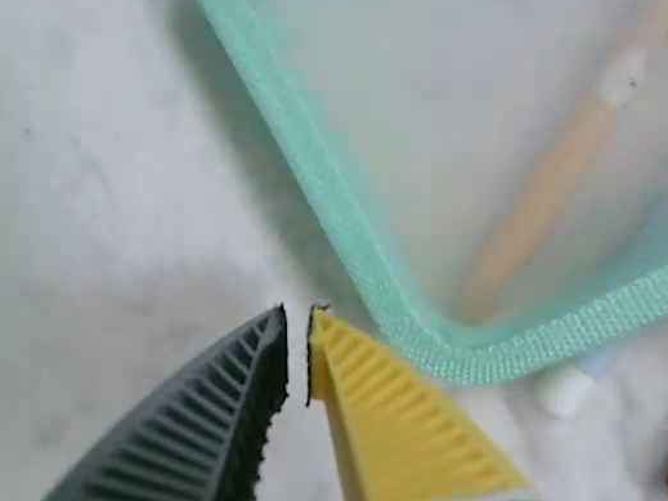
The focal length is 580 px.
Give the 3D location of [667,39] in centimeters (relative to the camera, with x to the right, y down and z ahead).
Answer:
(8.9, -5.6, 15.5)

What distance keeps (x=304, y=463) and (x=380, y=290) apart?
0.059 m

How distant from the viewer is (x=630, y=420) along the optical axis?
0.519 feet

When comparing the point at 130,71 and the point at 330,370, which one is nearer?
the point at 330,370

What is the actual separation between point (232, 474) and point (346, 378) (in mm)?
31

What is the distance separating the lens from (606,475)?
0.159 meters

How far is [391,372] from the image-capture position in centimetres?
11.4

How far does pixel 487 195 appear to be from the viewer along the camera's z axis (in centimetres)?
15.9

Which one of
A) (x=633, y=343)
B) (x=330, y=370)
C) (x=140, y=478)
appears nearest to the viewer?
(x=140, y=478)

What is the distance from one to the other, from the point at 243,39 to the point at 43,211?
7.8cm

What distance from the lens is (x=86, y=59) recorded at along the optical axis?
6.59 inches

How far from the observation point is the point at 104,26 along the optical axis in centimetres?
16.7

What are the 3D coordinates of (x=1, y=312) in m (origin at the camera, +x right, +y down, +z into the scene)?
(-0.098, 0.018, 0.172)

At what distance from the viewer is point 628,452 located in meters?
0.159

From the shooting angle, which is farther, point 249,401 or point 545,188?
point 545,188

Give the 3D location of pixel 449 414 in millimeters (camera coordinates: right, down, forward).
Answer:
(20, 29, 103)

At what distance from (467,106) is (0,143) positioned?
0.445 ft

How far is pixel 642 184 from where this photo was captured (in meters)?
0.155

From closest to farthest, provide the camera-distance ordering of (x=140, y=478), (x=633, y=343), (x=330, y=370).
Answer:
(x=140, y=478) → (x=330, y=370) → (x=633, y=343)

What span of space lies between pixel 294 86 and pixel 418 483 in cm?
10.1

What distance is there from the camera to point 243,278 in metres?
0.166

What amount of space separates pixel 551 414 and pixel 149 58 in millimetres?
149
